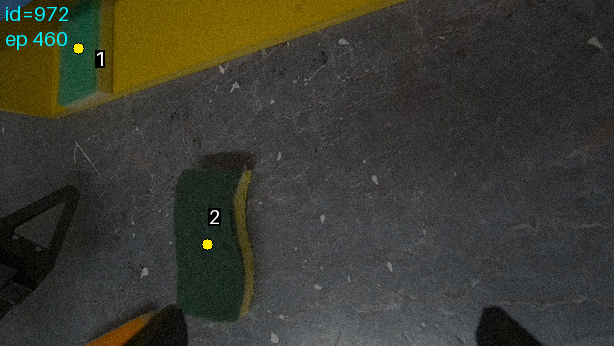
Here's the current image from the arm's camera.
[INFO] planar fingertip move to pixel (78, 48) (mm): 277 left / 17 up
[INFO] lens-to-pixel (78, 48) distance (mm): 348
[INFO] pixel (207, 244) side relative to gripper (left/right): left
